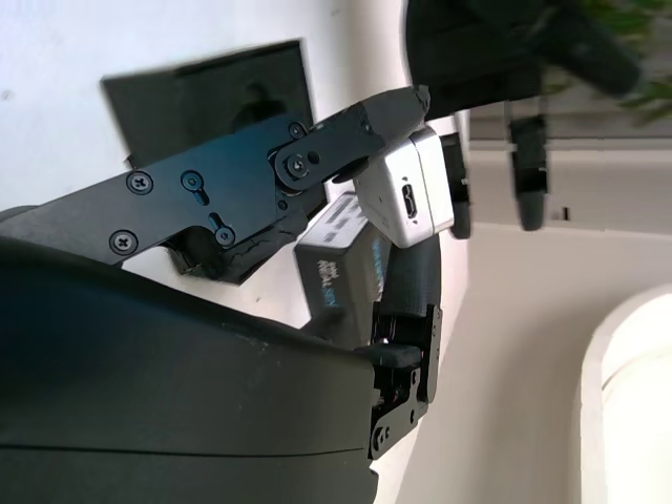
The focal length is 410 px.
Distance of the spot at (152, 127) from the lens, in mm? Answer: approximately 154 mm
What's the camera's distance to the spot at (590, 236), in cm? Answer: approximately 123.1 cm
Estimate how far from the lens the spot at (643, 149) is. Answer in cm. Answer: approximately 176.5 cm
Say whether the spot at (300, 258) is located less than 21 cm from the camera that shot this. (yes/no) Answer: no
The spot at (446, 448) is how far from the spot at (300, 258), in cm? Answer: approximately 56.6 cm
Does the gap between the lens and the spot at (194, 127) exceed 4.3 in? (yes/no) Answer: yes
